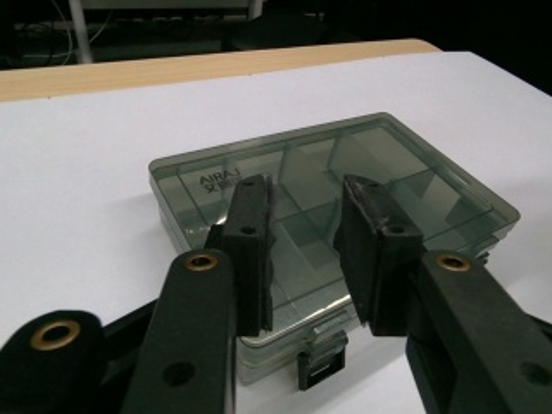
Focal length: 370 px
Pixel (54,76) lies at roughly 15.5 inches from the camera.
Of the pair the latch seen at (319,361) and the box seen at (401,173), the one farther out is the box.
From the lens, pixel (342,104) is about 15.9 inches away.
